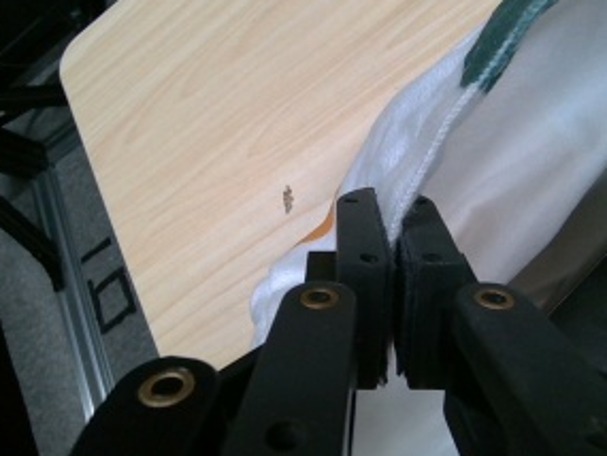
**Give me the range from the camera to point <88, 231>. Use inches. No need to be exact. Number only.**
47

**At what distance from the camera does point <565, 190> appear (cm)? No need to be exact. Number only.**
17

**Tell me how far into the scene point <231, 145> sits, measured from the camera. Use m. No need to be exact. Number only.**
0.28

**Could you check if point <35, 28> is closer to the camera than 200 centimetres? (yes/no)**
Yes

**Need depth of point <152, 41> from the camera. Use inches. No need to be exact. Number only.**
13

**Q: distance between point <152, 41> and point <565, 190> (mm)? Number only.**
287

